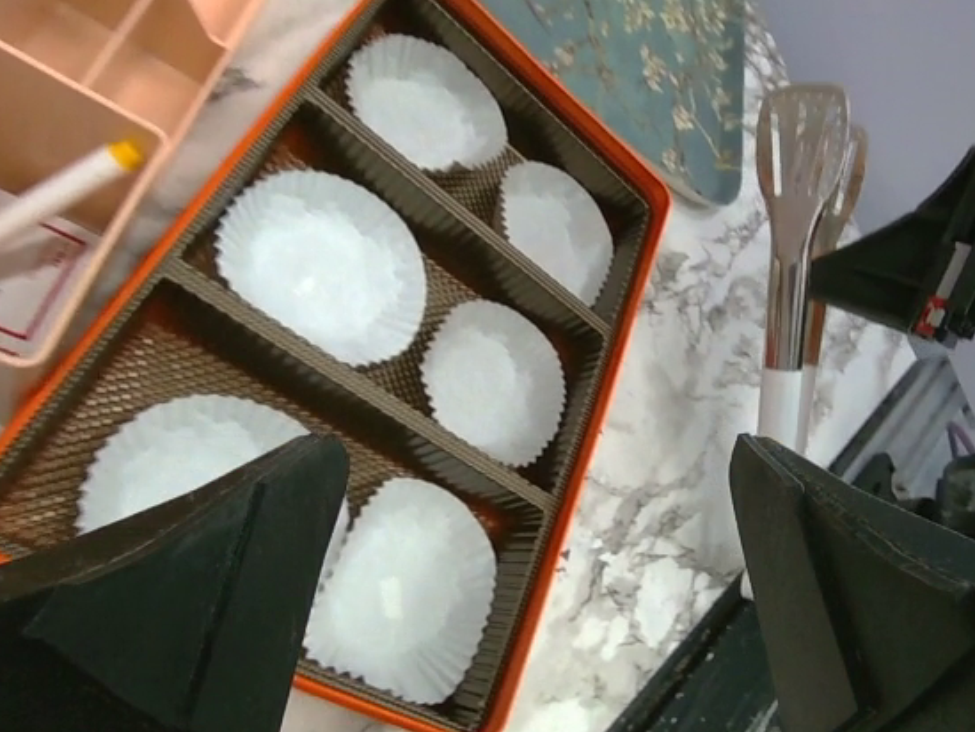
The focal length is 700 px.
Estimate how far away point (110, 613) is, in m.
0.074
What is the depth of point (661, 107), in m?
0.539
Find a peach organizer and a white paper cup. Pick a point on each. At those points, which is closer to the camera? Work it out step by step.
Peach organizer: at (71, 0), depth ≈ 26.3 cm
White paper cup: at (404, 604), depth ≈ 31.1 cm
Comparison: 26.3 < 31.1
Closer to the camera: peach organizer
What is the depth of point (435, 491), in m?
0.326
